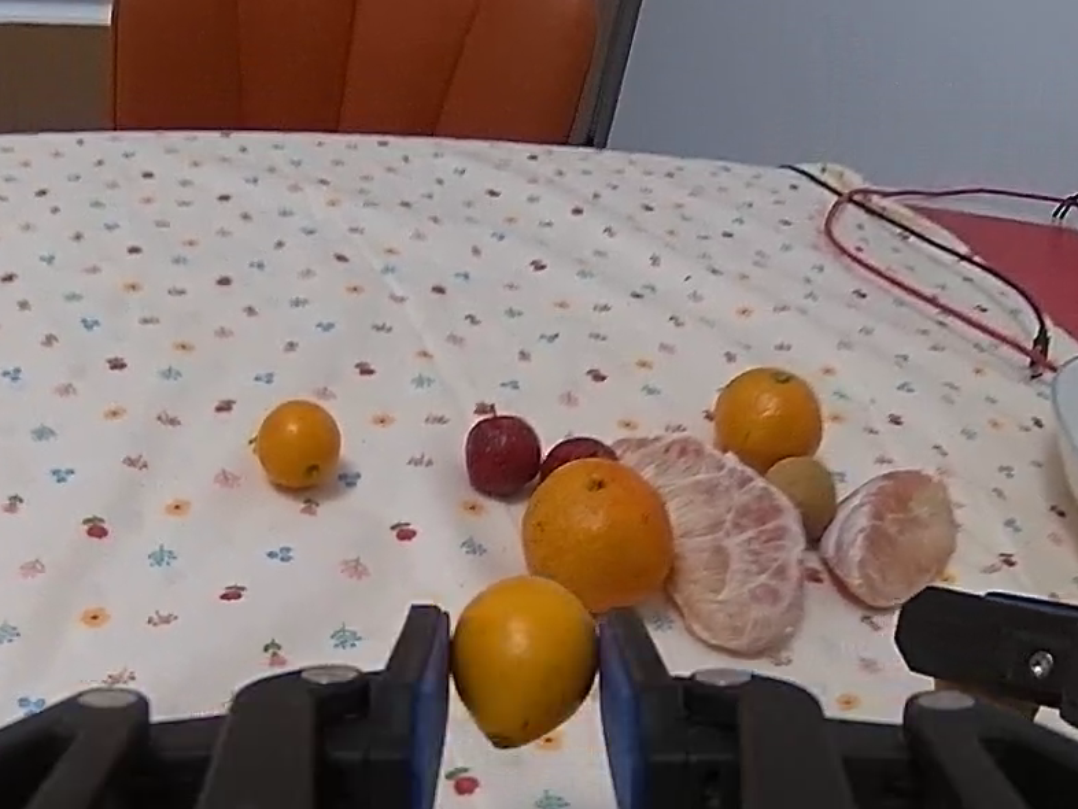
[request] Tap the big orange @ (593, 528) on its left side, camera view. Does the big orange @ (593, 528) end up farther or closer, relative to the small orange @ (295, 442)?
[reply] Farther
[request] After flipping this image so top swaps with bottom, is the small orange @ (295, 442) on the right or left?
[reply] Left
